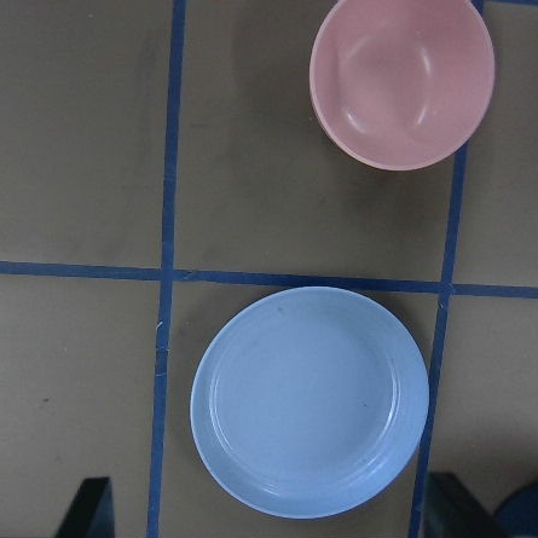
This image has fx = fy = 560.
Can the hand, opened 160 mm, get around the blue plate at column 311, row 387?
Nope
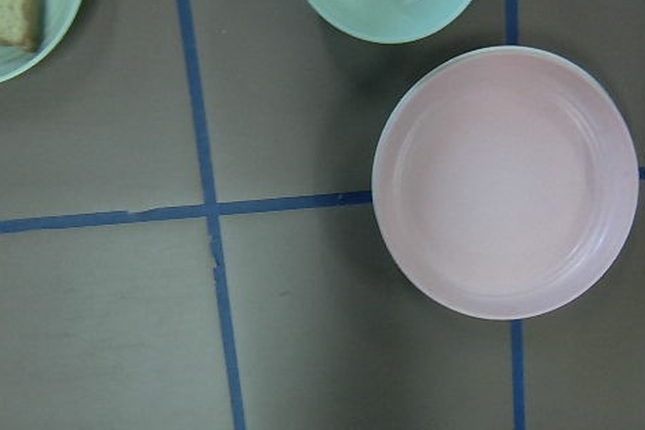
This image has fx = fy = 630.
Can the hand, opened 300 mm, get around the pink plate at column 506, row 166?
Yep
